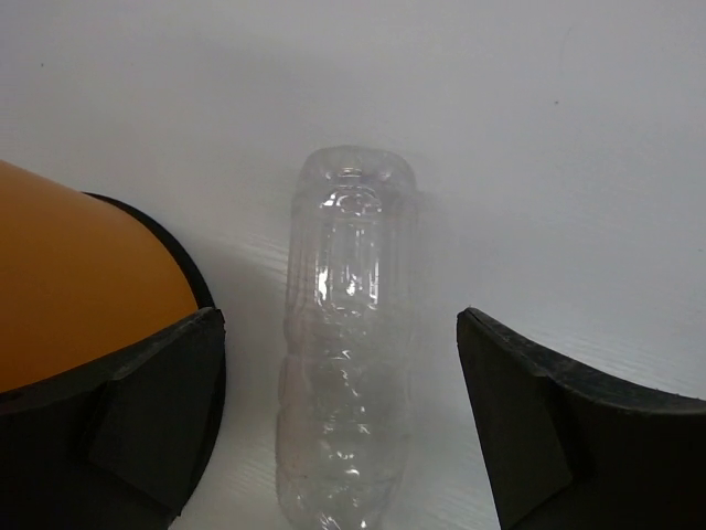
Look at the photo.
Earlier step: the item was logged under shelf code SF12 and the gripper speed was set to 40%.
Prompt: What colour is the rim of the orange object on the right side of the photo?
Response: The orange object is on the left side, not the right, and its rim is black.

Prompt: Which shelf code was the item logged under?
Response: SF12

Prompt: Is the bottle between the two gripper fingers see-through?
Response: Yes, the bottle is see-through.

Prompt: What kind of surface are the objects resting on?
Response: A plain white surface

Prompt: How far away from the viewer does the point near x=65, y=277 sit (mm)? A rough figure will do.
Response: Around 155 mm.

